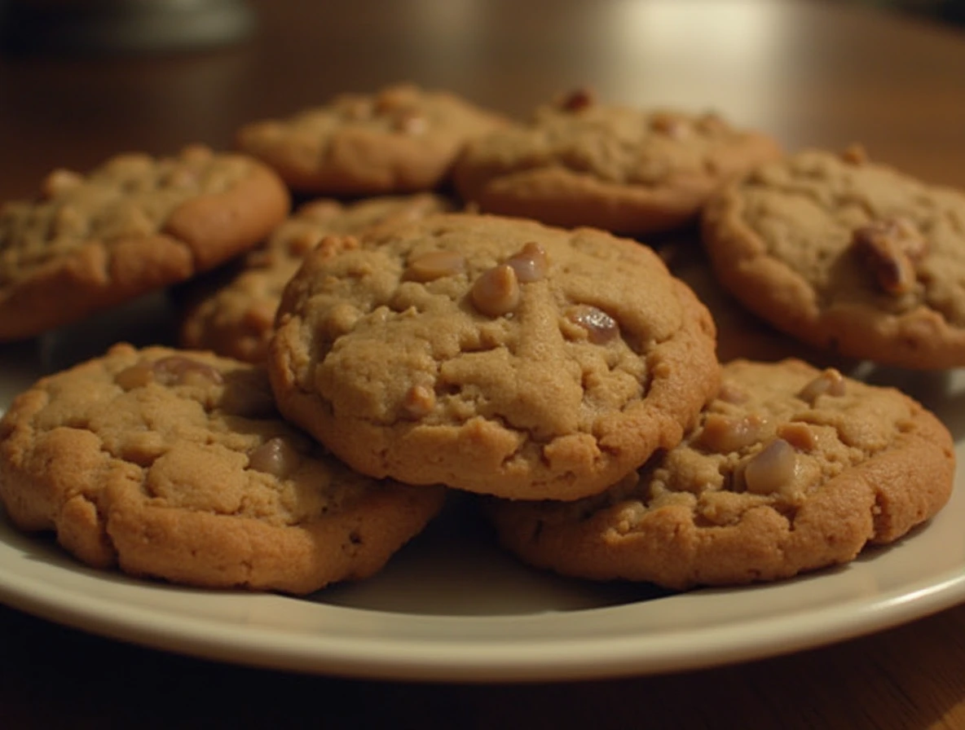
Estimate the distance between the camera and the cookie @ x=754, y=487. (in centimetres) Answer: 29.5
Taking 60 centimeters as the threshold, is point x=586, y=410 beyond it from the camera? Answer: no
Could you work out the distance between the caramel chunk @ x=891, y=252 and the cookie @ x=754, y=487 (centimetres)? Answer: 7.4
